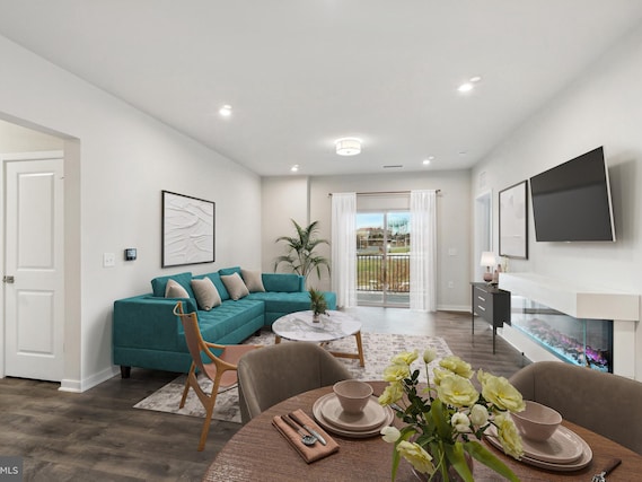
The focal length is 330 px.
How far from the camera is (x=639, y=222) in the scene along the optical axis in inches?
88.2

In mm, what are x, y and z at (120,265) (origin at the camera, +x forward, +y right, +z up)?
(3174, -1993, -246)

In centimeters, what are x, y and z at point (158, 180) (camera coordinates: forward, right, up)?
(372, -188, 70)

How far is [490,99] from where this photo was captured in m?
3.28

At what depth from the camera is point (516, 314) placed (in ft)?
12.0

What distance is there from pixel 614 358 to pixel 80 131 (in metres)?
4.36

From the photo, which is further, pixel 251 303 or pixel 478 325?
pixel 478 325

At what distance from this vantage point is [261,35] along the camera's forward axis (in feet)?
7.25

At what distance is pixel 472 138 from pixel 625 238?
2.52 metres

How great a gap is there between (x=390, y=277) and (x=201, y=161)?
13.8ft

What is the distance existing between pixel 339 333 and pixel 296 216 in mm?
4104

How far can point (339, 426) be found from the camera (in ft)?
3.24

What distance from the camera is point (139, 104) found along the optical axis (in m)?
3.27

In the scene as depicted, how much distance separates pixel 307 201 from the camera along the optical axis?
6.74 meters

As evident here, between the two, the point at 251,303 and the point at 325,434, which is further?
the point at 251,303

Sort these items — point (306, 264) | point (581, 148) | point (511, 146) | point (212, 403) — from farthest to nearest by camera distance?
1. point (306, 264)
2. point (511, 146)
3. point (581, 148)
4. point (212, 403)

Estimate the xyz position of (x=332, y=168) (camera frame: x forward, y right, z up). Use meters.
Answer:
(6.27, 0.20, 1.37)

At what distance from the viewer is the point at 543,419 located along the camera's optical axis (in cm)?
96

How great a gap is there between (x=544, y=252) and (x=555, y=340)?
929 mm

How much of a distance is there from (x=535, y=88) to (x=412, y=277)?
3933 mm

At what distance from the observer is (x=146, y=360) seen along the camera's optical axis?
9.63 ft

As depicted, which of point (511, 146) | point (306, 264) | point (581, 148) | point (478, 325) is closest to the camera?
point (581, 148)

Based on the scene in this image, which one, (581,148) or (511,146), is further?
(511,146)
